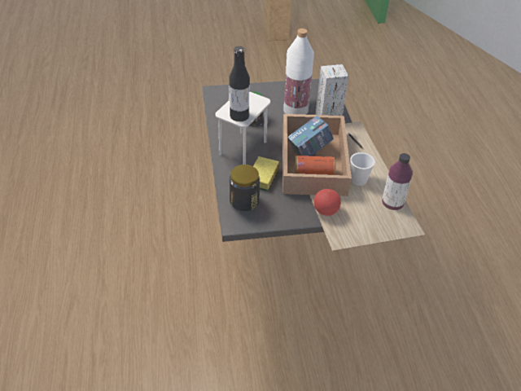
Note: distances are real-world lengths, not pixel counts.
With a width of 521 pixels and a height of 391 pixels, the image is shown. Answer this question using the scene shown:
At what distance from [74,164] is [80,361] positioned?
122.9 centimetres

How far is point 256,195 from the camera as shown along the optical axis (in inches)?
66.79

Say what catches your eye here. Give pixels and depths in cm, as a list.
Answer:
- cup [361,168]: 175.1 cm
- can [315,165]: 178.4 cm

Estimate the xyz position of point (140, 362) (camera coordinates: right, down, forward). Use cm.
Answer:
(-49.2, 68.5, 239.6)

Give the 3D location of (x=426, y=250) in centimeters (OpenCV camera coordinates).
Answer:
(80.8, 26.8, 285.3)

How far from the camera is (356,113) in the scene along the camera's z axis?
361.6 centimetres

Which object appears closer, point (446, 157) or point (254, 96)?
point (254, 96)

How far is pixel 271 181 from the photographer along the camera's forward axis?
179.8 centimetres

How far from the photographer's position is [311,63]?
75.52 inches

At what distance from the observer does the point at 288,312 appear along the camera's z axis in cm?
258.4

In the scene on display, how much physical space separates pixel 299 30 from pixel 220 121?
0.392 m

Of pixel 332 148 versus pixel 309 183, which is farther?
pixel 332 148

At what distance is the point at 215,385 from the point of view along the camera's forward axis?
233.3 cm

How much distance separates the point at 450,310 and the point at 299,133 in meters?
1.263

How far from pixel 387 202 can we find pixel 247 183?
42.6 centimetres

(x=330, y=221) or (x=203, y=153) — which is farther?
(x=203, y=153)

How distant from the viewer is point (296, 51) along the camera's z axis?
1884 millimetres

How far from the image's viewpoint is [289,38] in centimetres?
422.6
